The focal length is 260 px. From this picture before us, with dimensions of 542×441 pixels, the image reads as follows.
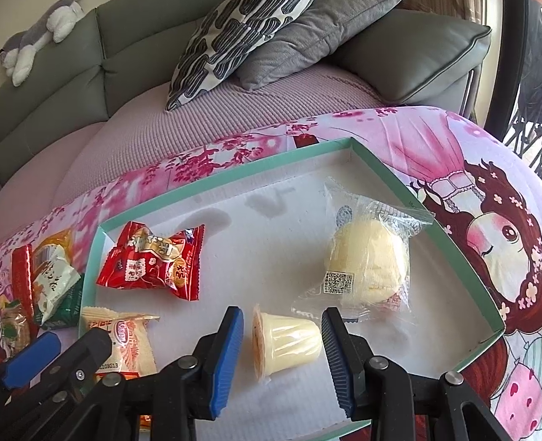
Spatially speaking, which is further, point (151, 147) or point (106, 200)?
point (151, 147)

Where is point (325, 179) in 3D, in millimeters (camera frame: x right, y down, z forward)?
(55, -42, 256)

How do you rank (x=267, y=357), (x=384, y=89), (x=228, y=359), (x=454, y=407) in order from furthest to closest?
(x=384, y=89) > (x=267, y=357) > (x=228, y=359) > (x=454, y=407)

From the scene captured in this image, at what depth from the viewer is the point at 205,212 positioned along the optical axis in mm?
253

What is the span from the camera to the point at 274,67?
424mm

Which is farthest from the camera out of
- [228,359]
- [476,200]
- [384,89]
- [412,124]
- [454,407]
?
[384,89]

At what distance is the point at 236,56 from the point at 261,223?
35.5 cm

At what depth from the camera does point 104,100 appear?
759 millimetres

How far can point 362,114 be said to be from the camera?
341 millimetres

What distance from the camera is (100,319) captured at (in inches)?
5.97

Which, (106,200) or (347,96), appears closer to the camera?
(106,200)

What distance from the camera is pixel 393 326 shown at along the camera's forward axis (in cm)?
14.7

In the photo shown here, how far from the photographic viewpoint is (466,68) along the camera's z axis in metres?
0.324

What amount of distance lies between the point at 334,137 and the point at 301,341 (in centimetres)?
25.2

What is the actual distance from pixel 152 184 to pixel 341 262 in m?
0.265

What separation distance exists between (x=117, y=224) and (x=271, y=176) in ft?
0.555

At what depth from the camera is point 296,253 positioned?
0.204 m

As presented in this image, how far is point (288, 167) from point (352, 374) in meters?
0.216

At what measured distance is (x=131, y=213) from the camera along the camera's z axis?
0.240 m

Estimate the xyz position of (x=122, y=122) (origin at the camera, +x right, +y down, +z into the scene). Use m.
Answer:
(-0.370, -0.253, 0.537)

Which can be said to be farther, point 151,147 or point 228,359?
point 151,147

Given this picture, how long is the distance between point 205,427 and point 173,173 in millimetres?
283

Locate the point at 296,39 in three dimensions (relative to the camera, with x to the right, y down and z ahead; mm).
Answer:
(43, -345, 402)
